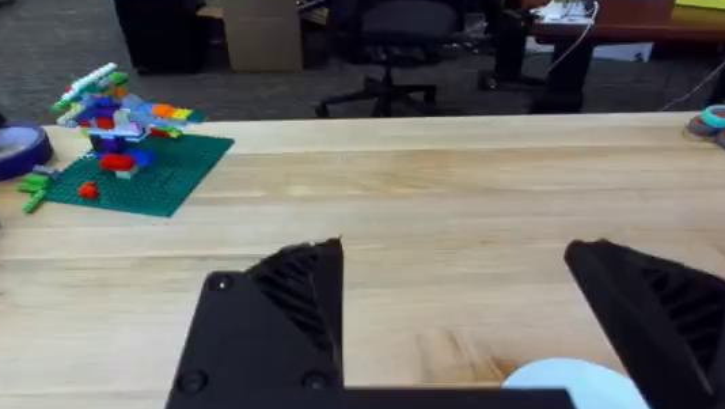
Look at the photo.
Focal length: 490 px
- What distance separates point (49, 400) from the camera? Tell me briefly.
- The camera is separated from point (49, 400) by 32.1 cm.
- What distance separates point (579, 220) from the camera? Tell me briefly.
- The camera is separated from point (579, 220) by 48.4 cm.
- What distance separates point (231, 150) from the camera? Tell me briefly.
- The camera is separated from point (231, 150) by 59.6 cm.
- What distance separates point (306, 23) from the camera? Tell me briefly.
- The camera is separated from point (306, 23) by 344.7 cm.
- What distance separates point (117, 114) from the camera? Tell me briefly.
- The camera is separated from point (117, 114) by 52.9 cm.
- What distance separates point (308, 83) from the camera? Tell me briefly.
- The camera is separated from point (308, 83) by 310.9 cm.
